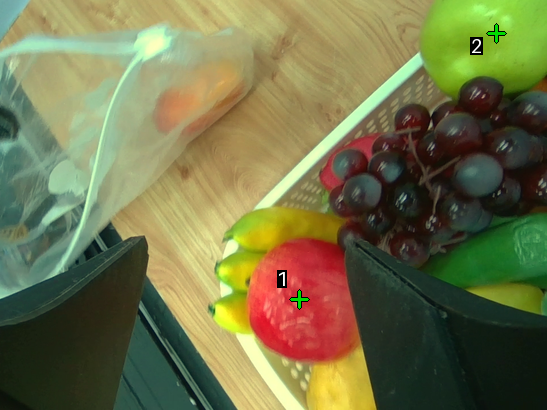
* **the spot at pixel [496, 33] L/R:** right
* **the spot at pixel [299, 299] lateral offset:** 3.2 cm right
